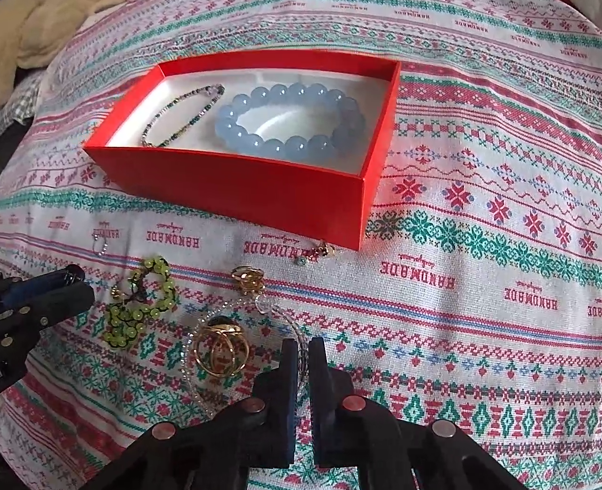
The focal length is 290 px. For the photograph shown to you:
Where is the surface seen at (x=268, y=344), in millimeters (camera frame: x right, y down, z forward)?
(-17, 50, 139)

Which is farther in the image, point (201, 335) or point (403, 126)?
point (403, 126)

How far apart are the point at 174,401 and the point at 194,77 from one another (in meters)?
0.22

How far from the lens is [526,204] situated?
14.5cm

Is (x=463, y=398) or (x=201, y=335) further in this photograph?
(x=201, y=335)

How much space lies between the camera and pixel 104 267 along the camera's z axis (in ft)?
0.57

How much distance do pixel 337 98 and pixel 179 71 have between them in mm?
137

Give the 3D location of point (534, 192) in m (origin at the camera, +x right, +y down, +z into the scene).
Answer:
(0.158, -0.041, 0.148)

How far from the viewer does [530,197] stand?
0.482 ft

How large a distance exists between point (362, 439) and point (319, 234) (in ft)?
0.34

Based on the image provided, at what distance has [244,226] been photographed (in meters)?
0.17

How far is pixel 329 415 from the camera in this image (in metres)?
0.07

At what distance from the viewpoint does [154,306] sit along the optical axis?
6.20 inches

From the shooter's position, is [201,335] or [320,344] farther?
[201,335]

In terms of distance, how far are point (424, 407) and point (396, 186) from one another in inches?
4.81

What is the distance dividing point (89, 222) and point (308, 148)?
191 mm

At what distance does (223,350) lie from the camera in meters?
0.14

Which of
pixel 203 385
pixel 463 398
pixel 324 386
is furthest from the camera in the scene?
pixel 203 385

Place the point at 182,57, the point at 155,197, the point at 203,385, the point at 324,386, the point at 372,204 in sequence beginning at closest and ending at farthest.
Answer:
the point at 324,386 → the point at 203,385 → the point at 372,204 → the point at 155,197 → the point at 182,57

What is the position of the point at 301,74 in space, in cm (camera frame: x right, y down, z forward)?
(0.0, -10.8, 16.1)

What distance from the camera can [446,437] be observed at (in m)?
0.06

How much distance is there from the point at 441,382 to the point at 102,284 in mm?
221

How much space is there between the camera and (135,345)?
5.79 inches
